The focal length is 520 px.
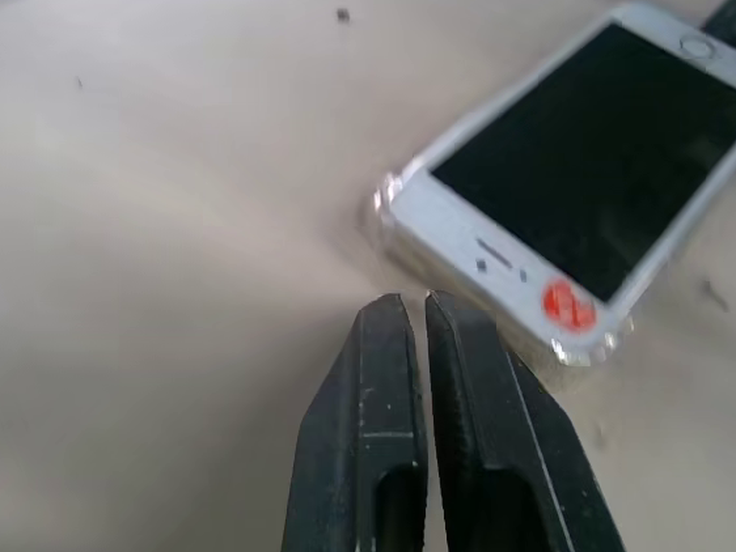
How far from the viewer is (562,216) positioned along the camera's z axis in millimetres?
118

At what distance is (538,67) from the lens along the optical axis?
0.477 feet

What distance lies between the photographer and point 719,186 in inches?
5.08

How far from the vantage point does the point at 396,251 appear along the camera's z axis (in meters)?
0.115

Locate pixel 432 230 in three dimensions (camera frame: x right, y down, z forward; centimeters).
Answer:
(1.4, -1.0, 11.2)

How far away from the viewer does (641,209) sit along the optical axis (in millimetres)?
121

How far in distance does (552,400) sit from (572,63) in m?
0.116

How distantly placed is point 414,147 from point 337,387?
0.080 m

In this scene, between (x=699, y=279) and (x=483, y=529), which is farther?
(x=699, y=279)

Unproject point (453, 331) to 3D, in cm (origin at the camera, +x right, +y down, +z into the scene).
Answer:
(1.3, 0.9, 7.9)

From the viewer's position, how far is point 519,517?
2.27 inches

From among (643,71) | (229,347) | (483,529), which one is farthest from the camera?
(643,71)

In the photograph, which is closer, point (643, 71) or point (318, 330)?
point (318, 330)

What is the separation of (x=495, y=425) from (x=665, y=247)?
0.266 feet

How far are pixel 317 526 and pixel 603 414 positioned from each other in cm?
7.2

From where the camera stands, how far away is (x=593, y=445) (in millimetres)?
99

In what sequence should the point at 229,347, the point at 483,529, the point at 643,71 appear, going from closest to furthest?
the point at 483,529 < the point at 229,347 < the point at 643,71

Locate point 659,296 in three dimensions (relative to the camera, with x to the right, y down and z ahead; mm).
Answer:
(67, 5, 117)

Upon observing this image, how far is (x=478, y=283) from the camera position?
0.352 ft

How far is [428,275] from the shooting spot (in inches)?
4.43

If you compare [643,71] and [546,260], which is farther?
[643,71]

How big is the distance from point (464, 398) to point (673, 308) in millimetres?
77

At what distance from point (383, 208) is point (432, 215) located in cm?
1.1
